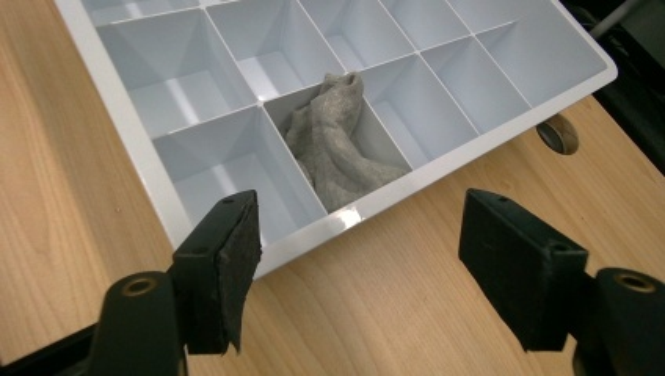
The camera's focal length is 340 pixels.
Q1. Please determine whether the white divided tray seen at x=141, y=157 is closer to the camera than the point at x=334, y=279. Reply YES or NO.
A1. YES

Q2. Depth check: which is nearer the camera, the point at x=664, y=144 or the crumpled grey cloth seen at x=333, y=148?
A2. The crumpled grey cloth seen at x=333, y=148 is nearer the lens.

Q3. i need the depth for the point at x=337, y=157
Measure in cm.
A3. I'd say 18.8 centimeters.

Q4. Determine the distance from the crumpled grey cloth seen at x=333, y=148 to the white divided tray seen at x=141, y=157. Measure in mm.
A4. roughly 96 millimeters

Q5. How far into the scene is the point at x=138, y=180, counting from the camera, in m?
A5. The depth is 0.206 meters.

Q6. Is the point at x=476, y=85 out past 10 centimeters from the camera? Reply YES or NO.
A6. YES

